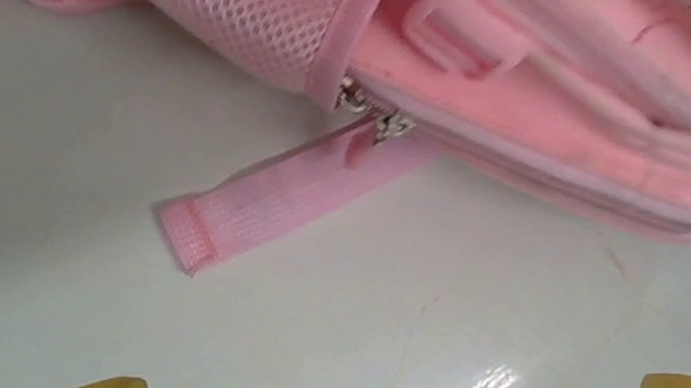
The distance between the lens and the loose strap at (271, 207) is 241 mm.
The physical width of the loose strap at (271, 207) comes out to 29 mm.
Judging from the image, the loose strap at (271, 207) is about 107 mm long.
